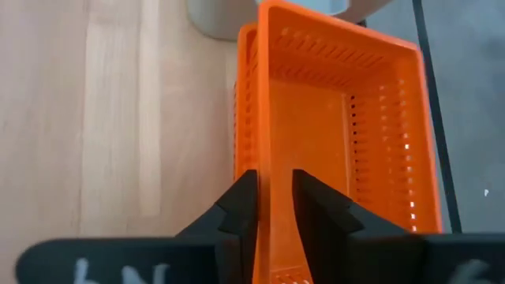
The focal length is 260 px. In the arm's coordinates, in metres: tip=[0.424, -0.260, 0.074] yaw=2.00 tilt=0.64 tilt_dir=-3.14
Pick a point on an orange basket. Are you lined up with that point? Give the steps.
Orange basket: pixel (332, 111)
Spot straight below the gripper: (234, 189)
Error right in the image ≈ 0.071 m
Error up in the image ≈ 0.059 m
Image right, in the arm's axes = (cos(yaw), sin(yaw)) = (cos(2.00), sin(2.00)) = (-0.416, 0.909)
Image up, in the arm's axes = (-sin(yaw), cos(yaw)) = (-0.909, -0.416)
Move = error right × image right + error up × image up = 0.071 × (-0.416, 0.909) + 0.059 × (-0.909, -0.416) = (-0.083, 0.040) m
Target = tip + move = (0.424, -0.260) + (-0.083, 0.040) = (0.341, -0.220) m
Length of the move = √((-0.083)² + 0.040²) = 0.092 m
Lined up (within 0.02 m)? 0.092 ≥ 0.02, so no
